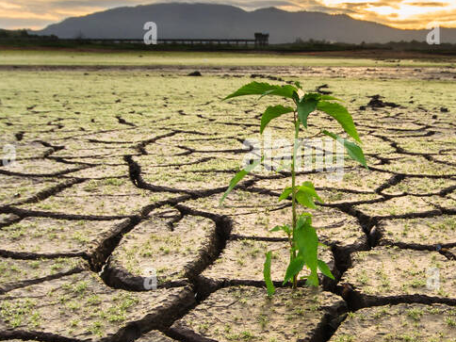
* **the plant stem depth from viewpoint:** 97.7 cm
